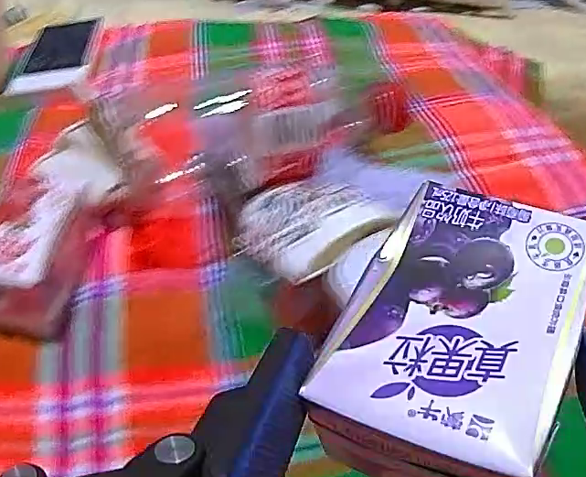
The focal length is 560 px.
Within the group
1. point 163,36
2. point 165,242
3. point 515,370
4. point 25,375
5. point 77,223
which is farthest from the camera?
point 163,36

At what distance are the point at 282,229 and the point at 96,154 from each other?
149mm

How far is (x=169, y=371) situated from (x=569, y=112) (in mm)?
634

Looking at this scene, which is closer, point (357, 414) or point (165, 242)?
point (357, 414)

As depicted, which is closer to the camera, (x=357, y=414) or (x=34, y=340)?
(x=357, y=414)

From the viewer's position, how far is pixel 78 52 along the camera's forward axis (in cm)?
45.2

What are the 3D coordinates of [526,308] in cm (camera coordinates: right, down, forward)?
(4.7, 1.5, 10.7)

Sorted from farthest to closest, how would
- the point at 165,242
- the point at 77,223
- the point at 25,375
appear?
the point at 165,242 > the point at 77,223 > the point at 25,375

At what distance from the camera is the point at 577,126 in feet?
2.225

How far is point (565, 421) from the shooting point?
0.209 metres

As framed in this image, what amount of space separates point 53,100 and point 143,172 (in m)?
0.167

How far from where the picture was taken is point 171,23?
499mm

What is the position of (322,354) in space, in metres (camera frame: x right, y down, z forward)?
(0.005, 0.023, 0.113)

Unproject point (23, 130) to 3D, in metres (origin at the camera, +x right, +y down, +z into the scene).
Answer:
(-0.203, -0.071, 0.376)

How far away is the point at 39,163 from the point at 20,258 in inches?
4.57

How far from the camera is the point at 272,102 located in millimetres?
257

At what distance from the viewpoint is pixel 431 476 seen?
0.103m

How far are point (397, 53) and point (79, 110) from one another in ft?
0.893

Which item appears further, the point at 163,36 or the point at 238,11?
the point at 238,11

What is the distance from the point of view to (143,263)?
0.943 feet

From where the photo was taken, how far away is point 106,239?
0.299 metres

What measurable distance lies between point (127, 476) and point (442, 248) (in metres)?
0.082

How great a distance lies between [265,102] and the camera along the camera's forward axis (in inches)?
10.11
